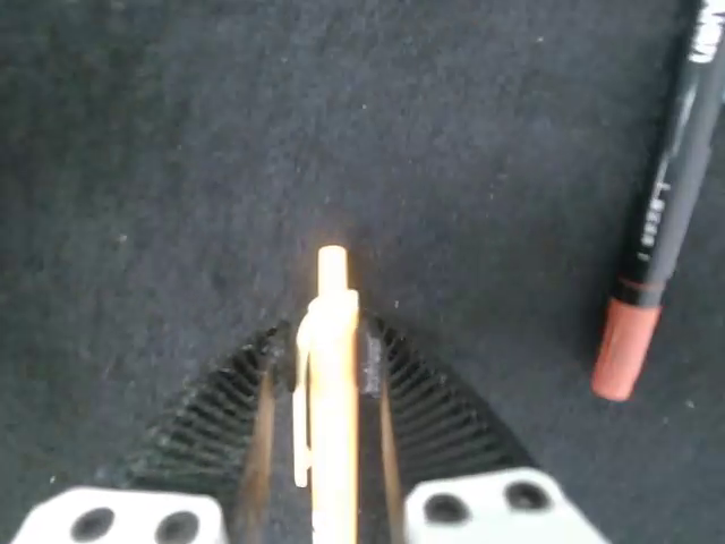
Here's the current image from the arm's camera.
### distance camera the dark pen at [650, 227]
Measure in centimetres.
Roughly 11.5 centimetres.

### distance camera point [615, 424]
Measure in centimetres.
Roughly 14.0 centimetres.

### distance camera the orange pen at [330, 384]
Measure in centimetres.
Roughly 12.6 centimetres.

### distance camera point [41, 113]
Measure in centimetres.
Roughly 11.2 centimetres.

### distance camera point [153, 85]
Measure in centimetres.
Roughly 10.9 centimetres.

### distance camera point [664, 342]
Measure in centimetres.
Roughly 12.9 centimetres.

